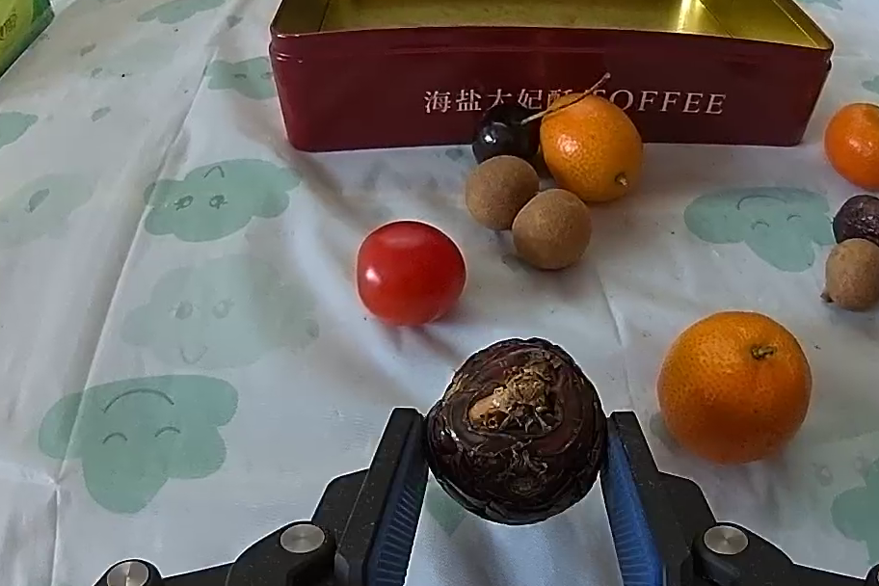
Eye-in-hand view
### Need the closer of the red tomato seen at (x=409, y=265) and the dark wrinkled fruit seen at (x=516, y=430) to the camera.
The dark wrinkled fruit.

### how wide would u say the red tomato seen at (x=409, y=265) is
Approx. 3.1 cm.

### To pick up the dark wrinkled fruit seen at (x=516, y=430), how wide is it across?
Approx. 3.5 cm.

